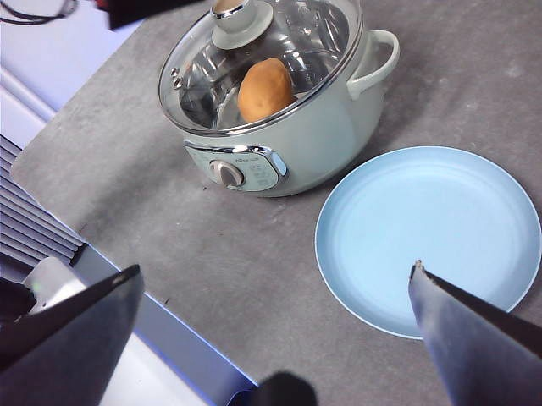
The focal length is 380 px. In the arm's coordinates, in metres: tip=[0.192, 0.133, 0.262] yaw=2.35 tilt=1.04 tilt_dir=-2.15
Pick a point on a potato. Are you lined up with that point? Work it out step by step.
Potato: pixel (262, 88)
Where the gripper would land, going straight down: (370, 398)
Offset right in the image ≈ -0.065 m
Offset up in the image ≈ 0.302 m
Image right, in the arm's axes = (cos(yaw), sin(yaw)) = (cos(2.35), sin(2.35)) = (-0.703, 0.711)
Image up, in the arm's axes = (-sin(yaw), cos(yaw)) = (-0.711, -0.703)
Move = offset right * image right + offset up * image up = -0.065 * (-0.703, 0.711) + 0.302 * (-0.711, -0.703) = (-0.169, -0.259) m
Goal = tip + move = (0.192, 0.133) + (-0.169, -0.259) = (0.023, -0.126) m
Length of the move = sqrt((-0.169)^2 + (-0.259)^2) = 0.309 m
Lined up (within 0.02 m)? 0.309 >= 0.02, so no
